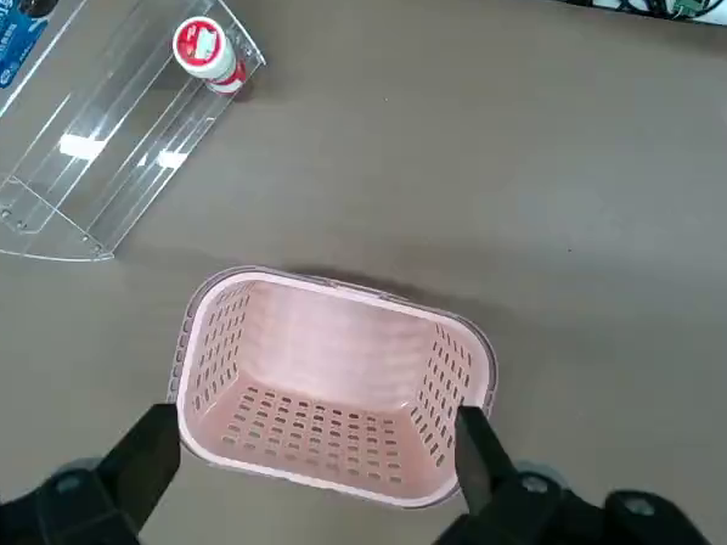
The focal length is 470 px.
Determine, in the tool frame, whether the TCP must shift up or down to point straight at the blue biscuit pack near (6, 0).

up

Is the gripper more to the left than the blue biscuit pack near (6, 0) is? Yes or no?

No

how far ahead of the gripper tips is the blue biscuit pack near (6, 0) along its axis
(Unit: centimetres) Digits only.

20.7

